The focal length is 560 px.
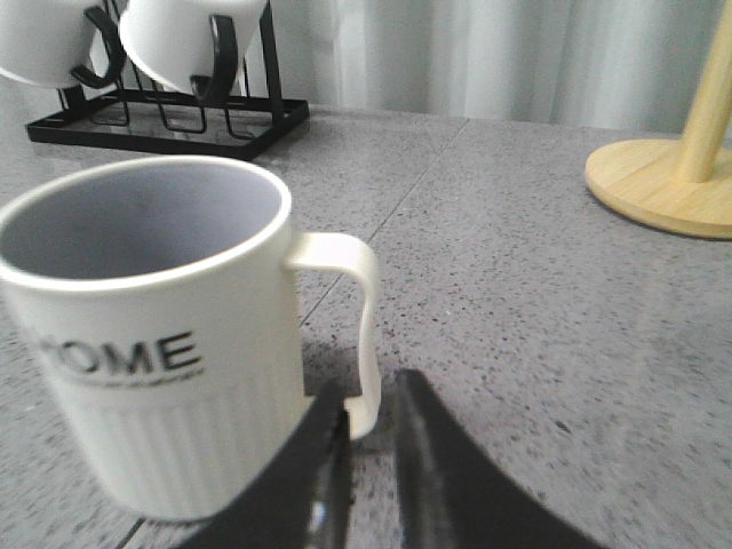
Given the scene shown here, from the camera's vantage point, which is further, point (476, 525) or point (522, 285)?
point (522, 285)

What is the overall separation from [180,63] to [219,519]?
0.39 meters

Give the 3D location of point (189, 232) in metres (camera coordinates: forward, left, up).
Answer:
(0.186, 0.057, 0.009)

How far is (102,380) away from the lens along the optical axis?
14.1cm

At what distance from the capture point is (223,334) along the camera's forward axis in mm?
141

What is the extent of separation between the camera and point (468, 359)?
24.7cm

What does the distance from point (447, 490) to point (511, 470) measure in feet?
0.45

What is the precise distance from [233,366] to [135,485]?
0.186 ft

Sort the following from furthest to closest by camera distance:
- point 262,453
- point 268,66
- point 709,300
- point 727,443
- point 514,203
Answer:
point 268,66
point 514,203
point 709,300
point 727,443
point 262,453

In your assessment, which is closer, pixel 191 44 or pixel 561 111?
pixel 191 44

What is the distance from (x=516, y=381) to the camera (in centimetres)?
23.5

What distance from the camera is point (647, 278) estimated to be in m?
0.30

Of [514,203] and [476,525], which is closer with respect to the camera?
[476,525]

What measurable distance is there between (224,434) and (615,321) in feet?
0.63

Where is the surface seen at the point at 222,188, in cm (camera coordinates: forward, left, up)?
(17.7, 4.4, 2.3)

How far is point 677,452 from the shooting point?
0.663 ft

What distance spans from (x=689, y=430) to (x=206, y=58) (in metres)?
0.36

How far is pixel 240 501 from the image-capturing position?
0.07m

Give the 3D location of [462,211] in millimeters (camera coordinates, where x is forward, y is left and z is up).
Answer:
(374, -66, 33)

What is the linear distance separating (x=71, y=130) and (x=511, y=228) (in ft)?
1.28

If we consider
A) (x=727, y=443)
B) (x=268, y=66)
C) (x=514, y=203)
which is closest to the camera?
(x=727, y=443)

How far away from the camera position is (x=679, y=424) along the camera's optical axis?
0.697ft

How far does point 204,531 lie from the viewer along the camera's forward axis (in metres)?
0.07
